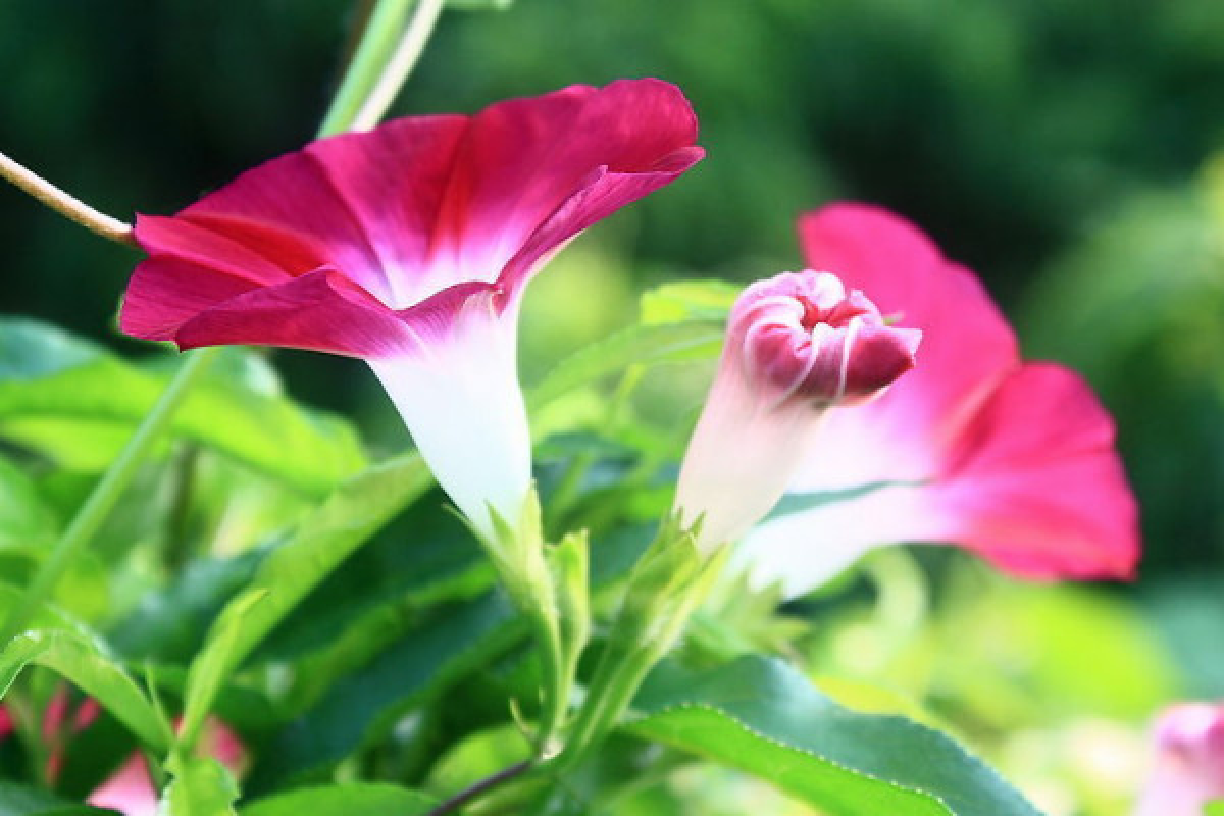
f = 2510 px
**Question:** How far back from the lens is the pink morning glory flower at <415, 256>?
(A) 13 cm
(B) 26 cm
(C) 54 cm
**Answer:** B

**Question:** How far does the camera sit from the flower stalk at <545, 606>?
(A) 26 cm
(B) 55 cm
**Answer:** A

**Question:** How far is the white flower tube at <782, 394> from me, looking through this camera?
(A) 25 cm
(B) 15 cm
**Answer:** A

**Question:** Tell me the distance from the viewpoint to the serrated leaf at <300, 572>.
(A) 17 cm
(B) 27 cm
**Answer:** B

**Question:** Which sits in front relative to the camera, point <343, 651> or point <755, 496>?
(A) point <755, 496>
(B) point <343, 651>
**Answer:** A

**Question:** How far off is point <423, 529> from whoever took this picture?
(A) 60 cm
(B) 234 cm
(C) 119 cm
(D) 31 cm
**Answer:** D

